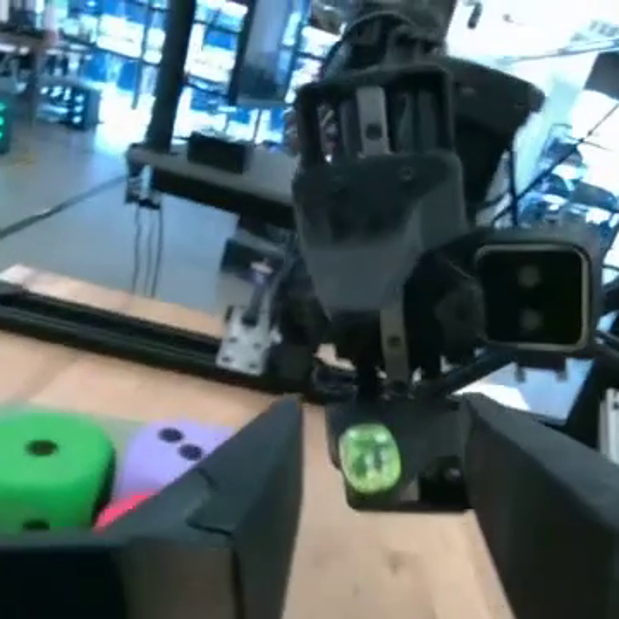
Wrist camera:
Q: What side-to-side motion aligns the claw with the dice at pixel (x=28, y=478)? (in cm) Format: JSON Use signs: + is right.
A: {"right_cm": -18.1}
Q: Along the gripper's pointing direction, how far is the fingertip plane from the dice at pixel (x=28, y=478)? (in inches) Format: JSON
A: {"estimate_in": 6.5}
